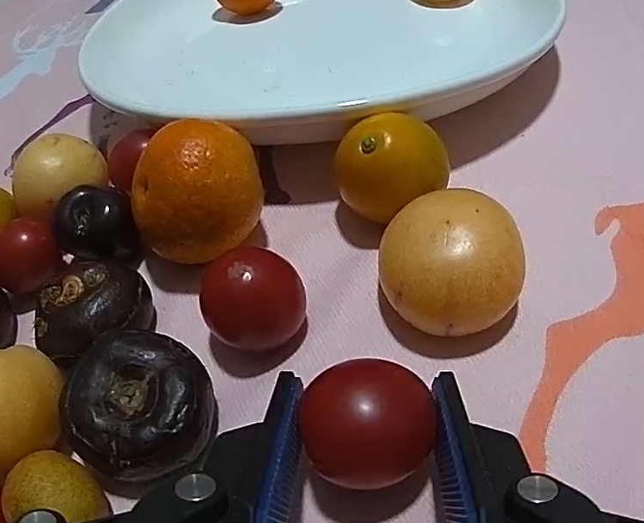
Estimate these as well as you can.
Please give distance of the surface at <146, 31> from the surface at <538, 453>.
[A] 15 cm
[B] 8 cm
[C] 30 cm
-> [C]
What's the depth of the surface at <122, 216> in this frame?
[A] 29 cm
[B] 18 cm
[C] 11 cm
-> [B]
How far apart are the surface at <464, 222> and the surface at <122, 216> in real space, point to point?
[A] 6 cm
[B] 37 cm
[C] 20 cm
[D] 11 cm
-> [D]
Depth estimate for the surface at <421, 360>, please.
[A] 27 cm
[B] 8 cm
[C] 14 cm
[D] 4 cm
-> [C]
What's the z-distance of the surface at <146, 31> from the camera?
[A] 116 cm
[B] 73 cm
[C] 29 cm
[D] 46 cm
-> [C]
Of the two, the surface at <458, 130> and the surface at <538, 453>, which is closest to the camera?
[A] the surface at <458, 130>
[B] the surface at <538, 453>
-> [B]
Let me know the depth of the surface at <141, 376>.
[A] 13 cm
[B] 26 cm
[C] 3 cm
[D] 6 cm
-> [A]
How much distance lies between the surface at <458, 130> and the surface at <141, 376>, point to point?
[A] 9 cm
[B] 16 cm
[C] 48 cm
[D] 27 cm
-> [B]
